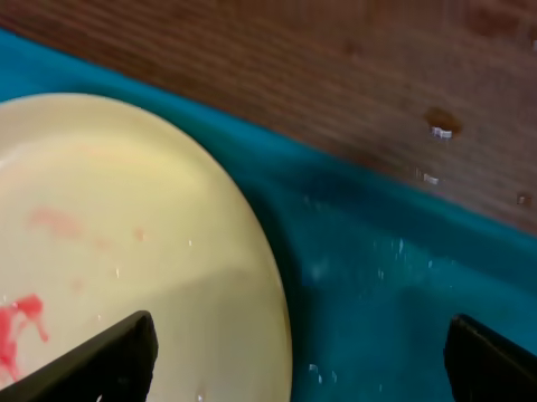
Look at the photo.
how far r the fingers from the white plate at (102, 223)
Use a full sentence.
The white plate at (102, 223) sits 9.2 centimeters from the gripper's fingertips.
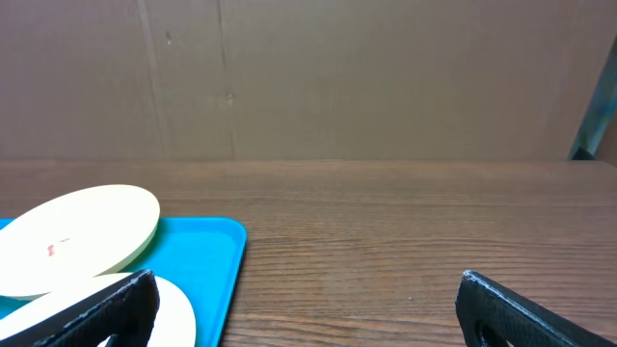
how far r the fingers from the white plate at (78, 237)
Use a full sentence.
The white plate at (78, 237) sits 41.4 centimeters from the gripper's fingertips.
